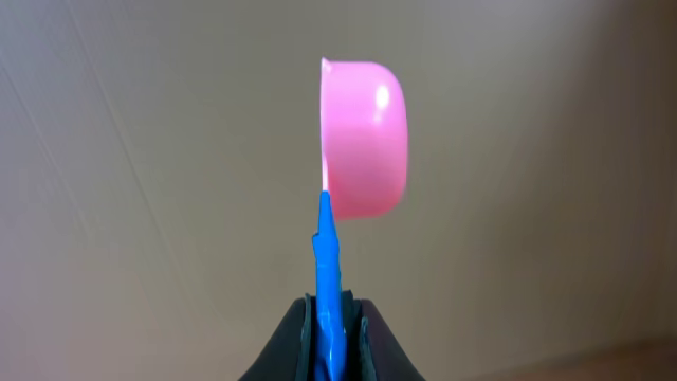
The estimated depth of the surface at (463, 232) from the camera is 487 millimetres.
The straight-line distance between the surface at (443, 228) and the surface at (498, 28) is 260 millimetres.
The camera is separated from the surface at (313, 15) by 385 millimetres.
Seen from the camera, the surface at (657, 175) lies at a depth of 473 millimetres.
